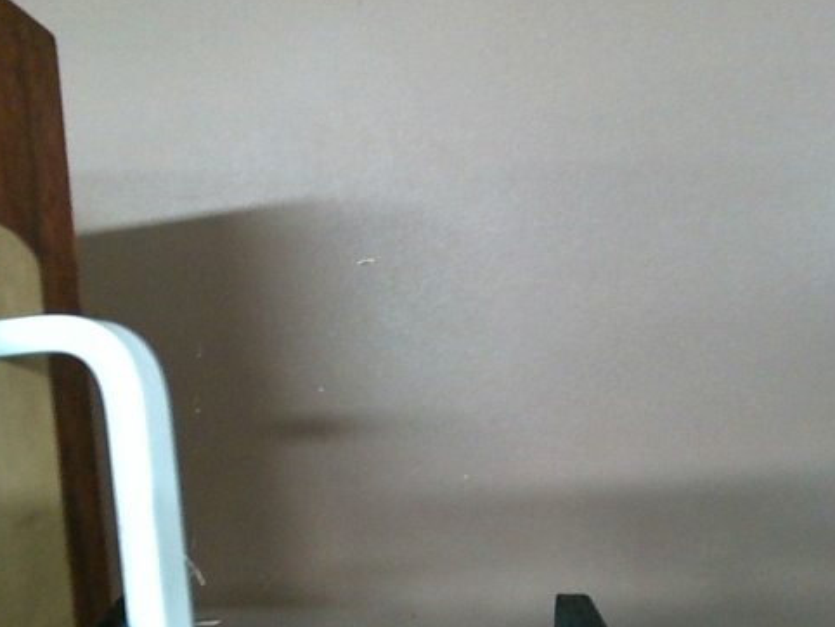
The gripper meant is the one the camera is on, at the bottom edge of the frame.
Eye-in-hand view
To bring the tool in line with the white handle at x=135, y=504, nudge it left.
